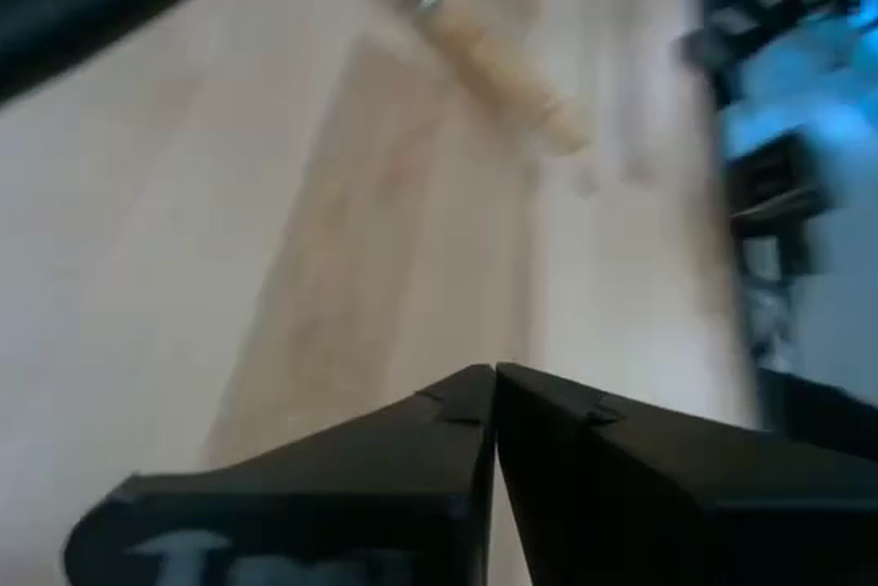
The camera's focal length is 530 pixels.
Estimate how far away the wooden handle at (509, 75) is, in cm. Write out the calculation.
Real span ≈ 2.1 cm
Opposite edges: (494, 92), (525, 58)
Span in pixels = √((525 - 494)² + (92 - 58)²) = 46 px
Depth = focal length × real span / span in pixels = 530 × 2.1 / 46 = 24.2 cm
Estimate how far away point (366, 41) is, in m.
0.229
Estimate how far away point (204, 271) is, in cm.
15.9
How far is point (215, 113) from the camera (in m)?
0.181
